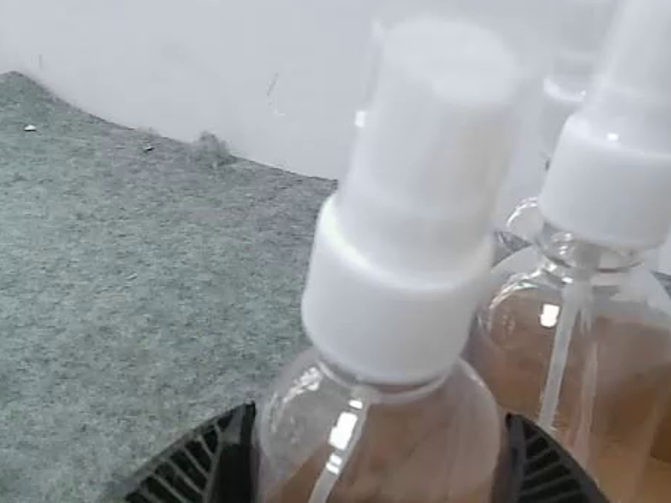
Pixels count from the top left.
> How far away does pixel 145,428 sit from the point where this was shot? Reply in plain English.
Pixel 145,428 appears at a camera distance of 229 mm.
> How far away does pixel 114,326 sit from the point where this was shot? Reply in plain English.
Pixel 114,326 appears at a camera distance of 281 mm.
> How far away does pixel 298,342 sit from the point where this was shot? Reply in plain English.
Pixel 298,342 appears at a camera distance of 283 mm.
